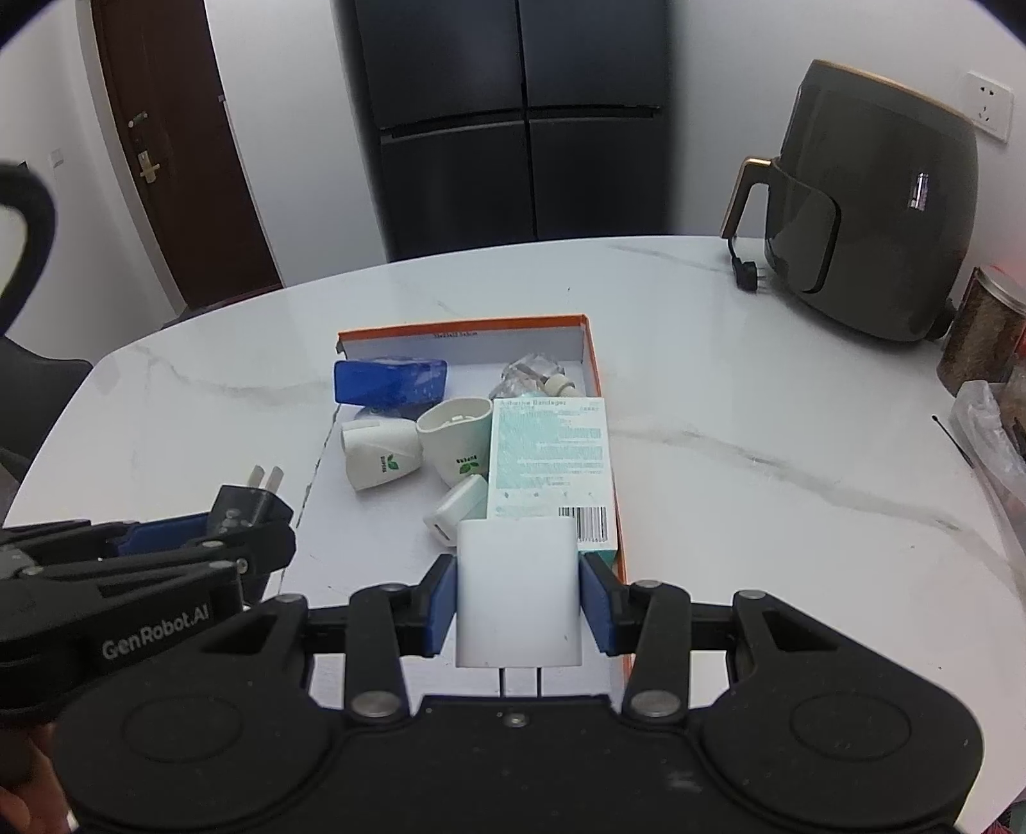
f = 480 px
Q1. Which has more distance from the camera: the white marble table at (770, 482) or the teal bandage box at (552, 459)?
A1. The white marble table, it's more distant.

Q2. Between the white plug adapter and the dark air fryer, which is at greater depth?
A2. I'd go with the dark air fryer.

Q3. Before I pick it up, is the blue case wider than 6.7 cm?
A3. No

